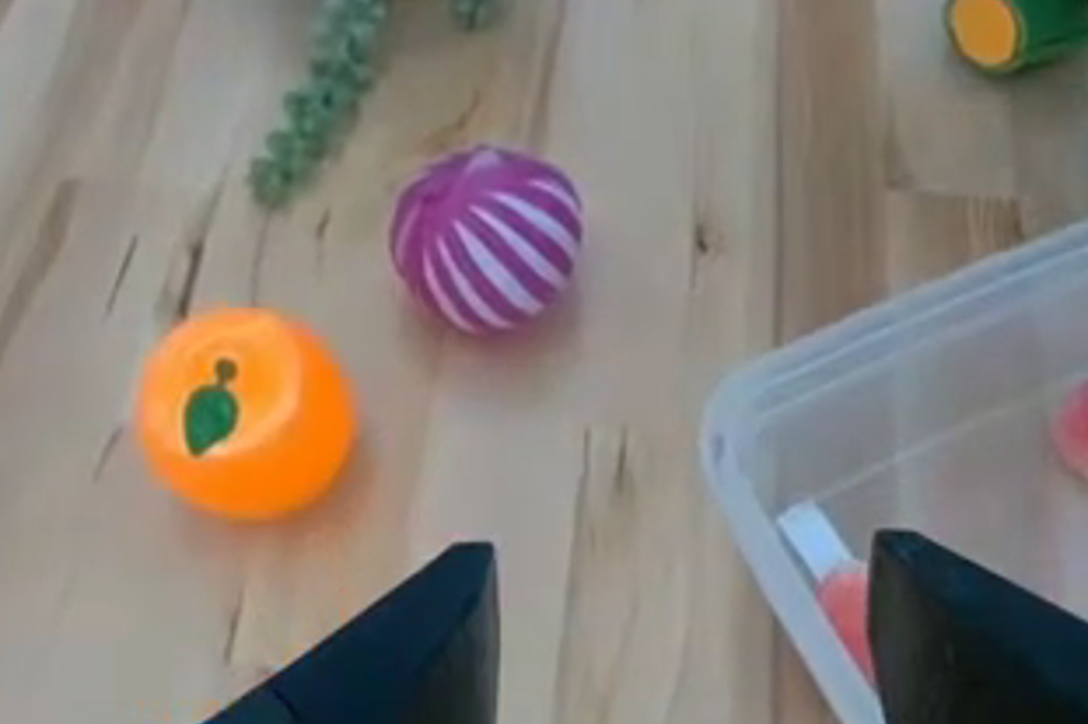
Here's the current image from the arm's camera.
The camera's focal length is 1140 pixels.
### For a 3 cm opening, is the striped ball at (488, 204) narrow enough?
Nope.

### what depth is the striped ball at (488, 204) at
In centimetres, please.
30.3 cm, roughly.

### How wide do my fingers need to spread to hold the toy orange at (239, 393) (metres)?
About 0.052 m.

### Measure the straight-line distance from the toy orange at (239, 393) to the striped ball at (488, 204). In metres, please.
approx 0.082 m

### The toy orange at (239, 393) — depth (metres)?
0.272 m, roughly.

